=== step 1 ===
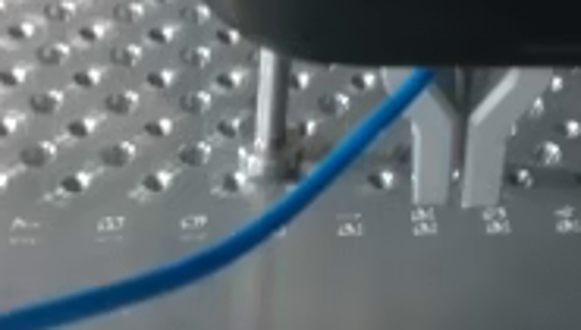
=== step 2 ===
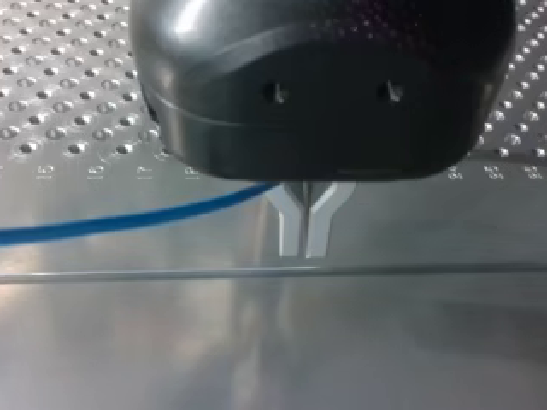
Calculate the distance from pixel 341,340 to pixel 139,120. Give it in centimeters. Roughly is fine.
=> ~14 centimeters.
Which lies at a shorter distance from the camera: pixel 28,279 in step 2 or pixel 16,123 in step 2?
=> Pixel 28,279 in step 2.
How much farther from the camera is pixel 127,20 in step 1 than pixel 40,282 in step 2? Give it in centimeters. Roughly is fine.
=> 12 centimeters.
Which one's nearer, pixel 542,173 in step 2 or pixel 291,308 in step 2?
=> Pixel 291,308 in step 2.
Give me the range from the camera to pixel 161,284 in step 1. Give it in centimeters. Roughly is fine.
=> ~23 centimeters.
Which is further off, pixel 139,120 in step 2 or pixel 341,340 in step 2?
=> Pixel 139,120 in step 2.
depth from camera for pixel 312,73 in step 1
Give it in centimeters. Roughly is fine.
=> ~29 centimeters.
